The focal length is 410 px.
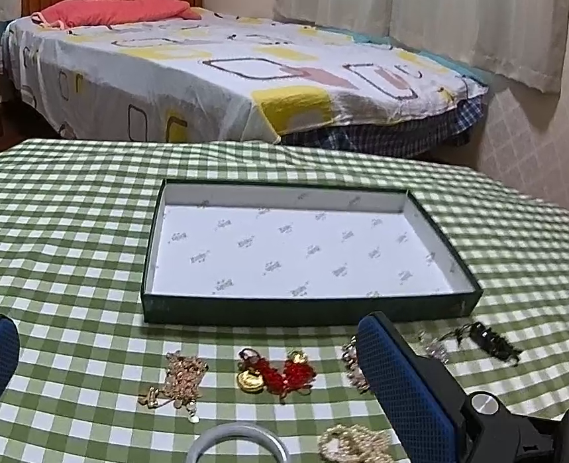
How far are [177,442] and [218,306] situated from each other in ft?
0.39

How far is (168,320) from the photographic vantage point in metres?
0.33

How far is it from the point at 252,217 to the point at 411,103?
912 mm

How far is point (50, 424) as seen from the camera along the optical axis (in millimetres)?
228

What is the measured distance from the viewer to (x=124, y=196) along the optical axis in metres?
0.50

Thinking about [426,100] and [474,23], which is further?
[474,23]

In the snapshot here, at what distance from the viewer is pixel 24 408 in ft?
0.76

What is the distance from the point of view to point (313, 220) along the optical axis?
51.0 centimetres

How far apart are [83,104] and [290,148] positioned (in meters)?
0.86

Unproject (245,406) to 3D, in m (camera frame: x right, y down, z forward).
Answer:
(-0.023, 0.129, 0.281)

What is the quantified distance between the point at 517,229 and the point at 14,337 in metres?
0.67

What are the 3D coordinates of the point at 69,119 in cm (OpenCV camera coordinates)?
(-78.6, -41.8, 131.9)

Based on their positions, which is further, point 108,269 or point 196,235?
point 196,235

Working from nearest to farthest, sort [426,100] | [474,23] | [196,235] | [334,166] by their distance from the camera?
[196,235], [334,166], [426,100], [474,23]

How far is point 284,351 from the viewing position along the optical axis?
1.093 feet

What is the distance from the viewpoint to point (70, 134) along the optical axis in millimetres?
1350

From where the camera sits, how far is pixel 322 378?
1.034 feet

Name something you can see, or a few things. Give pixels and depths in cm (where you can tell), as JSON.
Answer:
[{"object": "shallow dark green box", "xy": [308, 308], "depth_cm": 34.3}, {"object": "bed", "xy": [222, 81], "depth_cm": 79.6}, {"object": "pearl strand", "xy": [358, 456]}, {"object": "gold chain", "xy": [179, 378]}]
